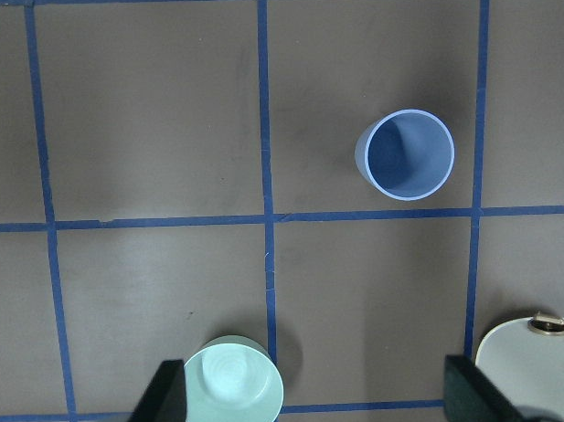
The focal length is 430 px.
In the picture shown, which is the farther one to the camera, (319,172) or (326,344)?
(326,344)

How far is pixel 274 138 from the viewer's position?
0.467 meters

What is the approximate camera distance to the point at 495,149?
0.476 meters

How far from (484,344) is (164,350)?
1.247 ft

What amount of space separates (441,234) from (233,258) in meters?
0.241

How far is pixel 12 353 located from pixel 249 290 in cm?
29.2

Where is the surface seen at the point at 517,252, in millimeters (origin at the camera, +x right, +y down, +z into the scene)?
(275, 49, 496)

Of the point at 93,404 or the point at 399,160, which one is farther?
the point at 93,404

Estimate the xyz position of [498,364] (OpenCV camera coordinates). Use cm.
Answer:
(26.2, 18.6, 51.2)

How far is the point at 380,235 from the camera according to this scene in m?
0.488

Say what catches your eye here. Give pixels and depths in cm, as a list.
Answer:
- mint-green bowl (232, 387): 51.1 cm

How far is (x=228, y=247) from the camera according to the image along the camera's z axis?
1.593 feet

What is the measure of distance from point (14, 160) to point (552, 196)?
23.80 inches

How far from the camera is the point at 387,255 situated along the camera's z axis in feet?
1.615

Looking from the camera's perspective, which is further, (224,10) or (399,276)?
(399,276)

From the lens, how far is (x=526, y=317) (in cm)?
50.9

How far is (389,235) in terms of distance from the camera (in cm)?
48.9

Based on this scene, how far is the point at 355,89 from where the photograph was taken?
0.461 metres
